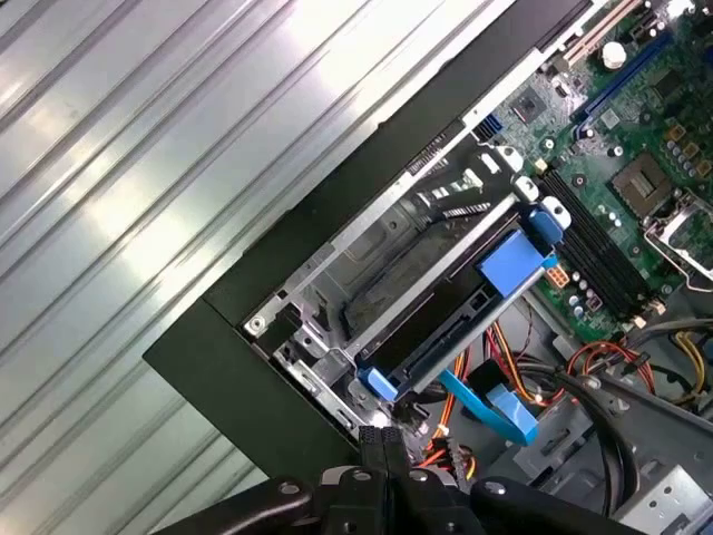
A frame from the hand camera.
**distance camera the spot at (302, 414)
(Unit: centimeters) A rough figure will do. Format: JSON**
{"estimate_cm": 18}

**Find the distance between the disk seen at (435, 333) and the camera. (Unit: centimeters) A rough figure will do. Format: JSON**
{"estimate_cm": 21}

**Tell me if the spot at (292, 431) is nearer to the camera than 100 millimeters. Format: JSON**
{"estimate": false}

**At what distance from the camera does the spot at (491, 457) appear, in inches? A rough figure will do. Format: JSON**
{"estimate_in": 15}

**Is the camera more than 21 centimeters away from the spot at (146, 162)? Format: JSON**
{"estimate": true}

